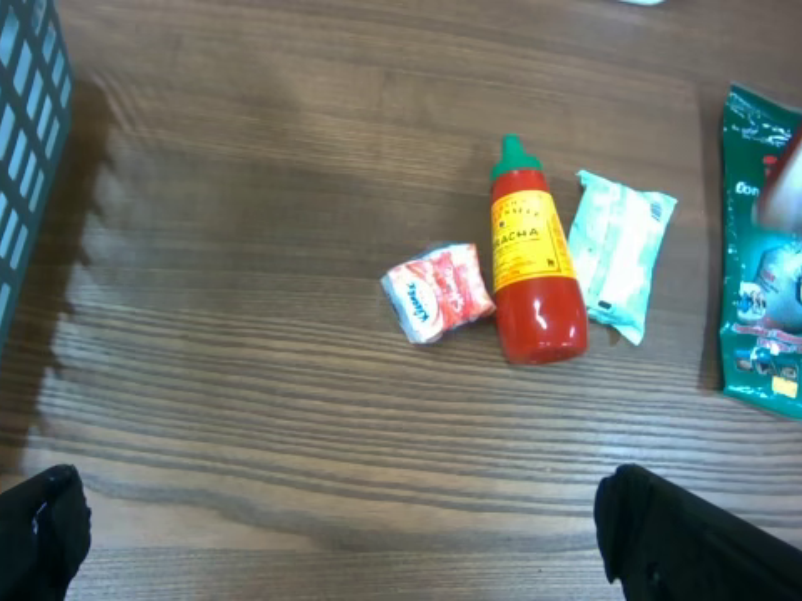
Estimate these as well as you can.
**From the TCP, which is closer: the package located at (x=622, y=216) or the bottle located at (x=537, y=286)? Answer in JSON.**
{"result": "bottle"}

